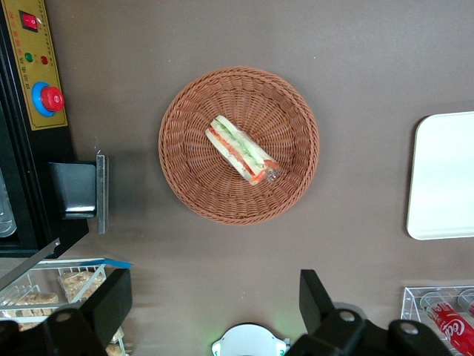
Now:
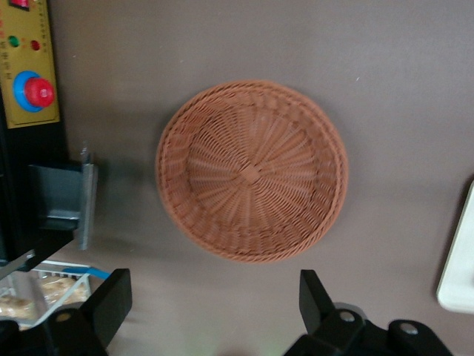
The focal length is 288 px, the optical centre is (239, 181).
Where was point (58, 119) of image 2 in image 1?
[66, 124]
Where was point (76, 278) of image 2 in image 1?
[94, 269]
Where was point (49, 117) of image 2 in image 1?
[60, 121]
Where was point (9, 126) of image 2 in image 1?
[31, 128]
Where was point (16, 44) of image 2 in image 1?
[31, 60]
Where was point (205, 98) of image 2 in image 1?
[194, 86]
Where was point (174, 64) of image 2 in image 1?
[163, 63]
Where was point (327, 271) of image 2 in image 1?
[315, 225]
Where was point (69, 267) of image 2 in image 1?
[85, 262]
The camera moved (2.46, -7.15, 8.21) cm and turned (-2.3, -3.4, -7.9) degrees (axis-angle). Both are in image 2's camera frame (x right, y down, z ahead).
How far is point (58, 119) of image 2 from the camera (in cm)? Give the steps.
In image 1: (66, 124)
Lens distortion: small
Corrected for the turn = (66, 124) rotated by (2.3, 3.4, 7.9) degrees = (97, 92)
Disparity in x = 97 − 58 = 39 px
Pixels from centre = 97 − 239 = -142 px
Depth = (focal length × move right − pixels from centre × move ahead) ÷ disparity = (288 × 2.46 − (-142) × 8.21) ÷ 39 = (708.48 − (-1165.82)) ÷ 39 = 1874.3 ÷ 39 = 48.1 cm
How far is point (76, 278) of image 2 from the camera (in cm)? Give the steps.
In image 1: (94, 269)
Lens distortion: small
Corrected for the turn = (94, 269) rotated by (2.3, 3.4, 7.9) degrees = (107, 236)
Disparity in y = 236 − 278 = -42 px
Pixels from centre = 236 − 181 = 55 px
Depth = (focal length × move down − pixels from centre × move ahead) ÷ disparity = (288 × (-7.15) − 55 × 8.21) ÷ (-42) = (-2059.2 − 451.55) ÷ (-42) = -2510.75 ÷ (-42) = 59.8 cm
